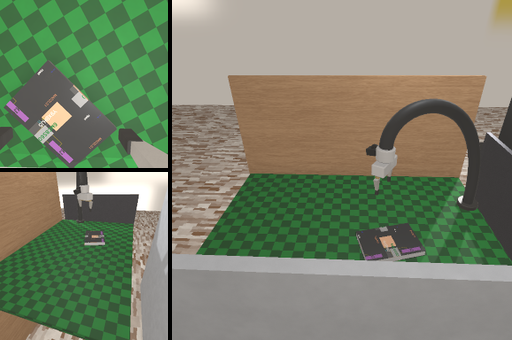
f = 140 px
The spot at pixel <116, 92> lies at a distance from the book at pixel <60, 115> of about 145 mm.
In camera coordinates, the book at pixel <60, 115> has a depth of 322 mm.
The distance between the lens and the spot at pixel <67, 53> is 332 mm.
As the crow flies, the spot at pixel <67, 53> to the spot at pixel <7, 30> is 148 mm.
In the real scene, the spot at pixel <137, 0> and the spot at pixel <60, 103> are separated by 282 mm, point to point.
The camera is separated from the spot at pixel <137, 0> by 327 mm.
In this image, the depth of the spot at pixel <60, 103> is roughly 319 mm.
